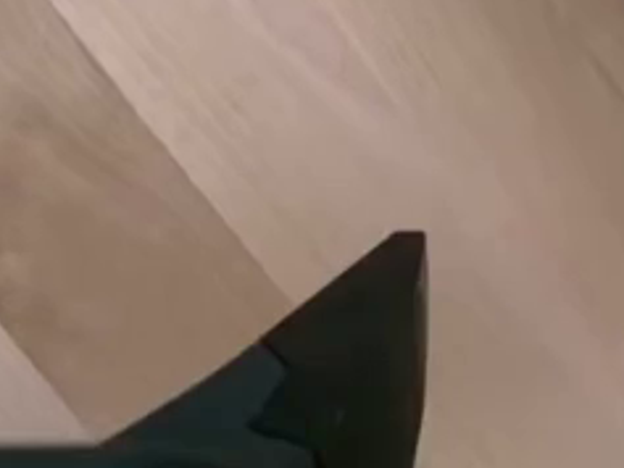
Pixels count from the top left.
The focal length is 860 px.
[INFO] true distance the point at (x=622, y=127) to the point at (x=254, y=174): 85 mm
[INFO] the point at (x=267, y=306) distance from lens: 187 mm
[INFO] depth to the point at (x=254, y=174): 187 mm
[INFO] distance camera to the point at (x=488, y=316): 189 mm
[INFO] depth of the point at (x=306, y=11): 188 mm
[INFO] line length the point at (x=488, y=316) to the point at (x=306, y=11): 78 mm
[INFO] the point at (x=517, y=443) z distance from camera: 189 mm
[INFO] 3D dist the point at (x=517, y=443) to the point at (x=469, y=222): 50 mm
